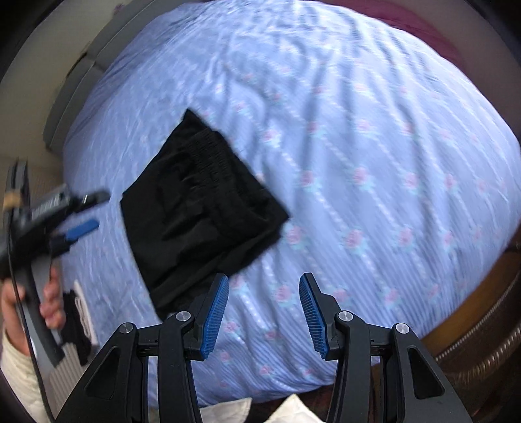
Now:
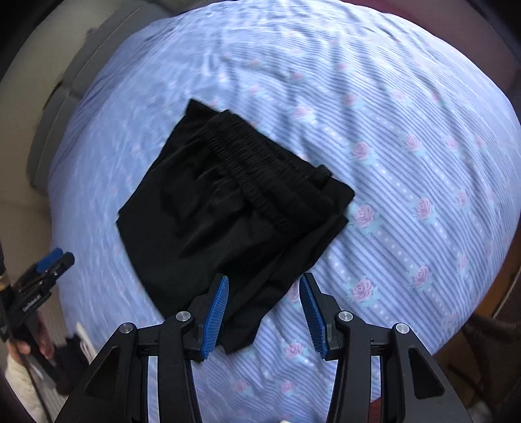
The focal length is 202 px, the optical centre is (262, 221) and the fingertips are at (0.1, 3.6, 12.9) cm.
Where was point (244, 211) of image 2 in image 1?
[203, 215]
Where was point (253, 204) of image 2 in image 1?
[208, 212]
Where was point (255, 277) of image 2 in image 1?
[205, 265]
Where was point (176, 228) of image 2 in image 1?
[162, 216]
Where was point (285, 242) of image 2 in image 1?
[227, 244]
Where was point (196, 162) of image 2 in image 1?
[181, 168]
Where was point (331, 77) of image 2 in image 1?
[305, 102]
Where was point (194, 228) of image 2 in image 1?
[173, 220]
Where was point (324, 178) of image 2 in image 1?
[265, 199]
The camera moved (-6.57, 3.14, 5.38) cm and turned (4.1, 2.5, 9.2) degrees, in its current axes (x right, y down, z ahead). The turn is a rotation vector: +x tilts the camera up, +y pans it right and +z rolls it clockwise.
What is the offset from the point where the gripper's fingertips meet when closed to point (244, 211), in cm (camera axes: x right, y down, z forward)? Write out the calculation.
Match in image 1: (203, 215)
Lens distortion: small
Corrected for the turn = (203, 215) rotated by (-4.1, -2.5, -9.2) degrees = (194, 240)
Shift in x = 194 − 244 = -50 px
Pixels from centre = 194 − 262 = -68 px
Depth = (focal length × move right − pixels from centre × move ahead) / shift = (202 × (-6.57) − (-68) × 5.38) / (-50) = (-1327.14 − (-365.84)) / (-50) = -961.3 / (-50) = 19.2 cm
Right of the camera = (x − centre x) × depth / focal length = (244 − 262) × 19.2 / 202 = -1.7 cm
Down from the camera = (y − centre y) × depth / focal length = (211 − 221) × 19.2 / 202 = -1.0 cm
Offset = (right, down, depth) − fingertips = (-1.7, -1.0, 19.2) − (0.1, 3.6, 12.9) = (-1.8, -4.6, 6.3) cm
Would the fingertips close on that exact spot? no
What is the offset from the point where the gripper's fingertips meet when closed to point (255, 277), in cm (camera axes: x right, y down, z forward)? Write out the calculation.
Match in image 1: (205, 265)
Lens distortion: small
Corrected for the turn = (205, 265) rotated by (-4.1, -2.5, -9.2) degrees = (203, 291)
Shift in x = 203 − 255 = -52 px
Pixels from centre = 203 − 262 = -59 px
Depth = (focal length × move right − pixels from centre × move ahead) / shift = (202 × (-6.57) − (-59) × 5.38) / (-52) = (-1327.14 − (-317.42)) / (-52) = -1009.72 / (-52) = 19.4 cm
Right of the camera = (x − centre x) × depth / focal length = (255 − 262) × 19.4 / 202 = -0.7 cm
Down from the camera = (y − centre y) × depth / focal length = (277 − 221) × 19.4 / 202 = 5.4 cm
Offset = (right, down, depth) − fingertips = (-0.7, 5.4, 19.4) − (0.1, 3.6, 12.9) = (-0.8, 1.8, 6.5) cm
Would the fingertips close on that exact spot? no
